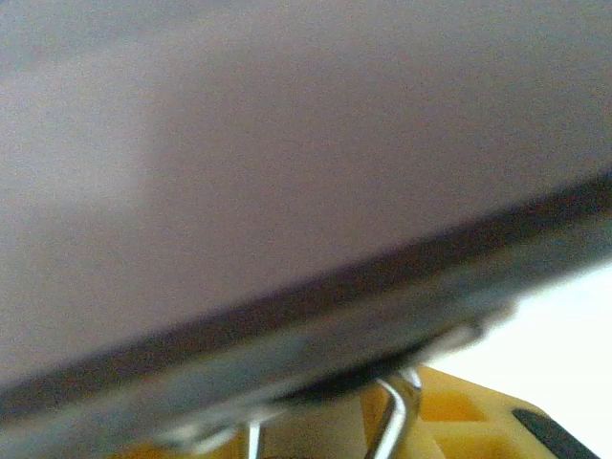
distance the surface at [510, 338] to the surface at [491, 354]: 0.6 centimeters
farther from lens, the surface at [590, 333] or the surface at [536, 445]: The surface at [590, 333]
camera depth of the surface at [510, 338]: 9.7 centimeters
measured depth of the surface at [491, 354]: 9.7 centimeters
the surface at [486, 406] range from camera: 6.5 centimeters
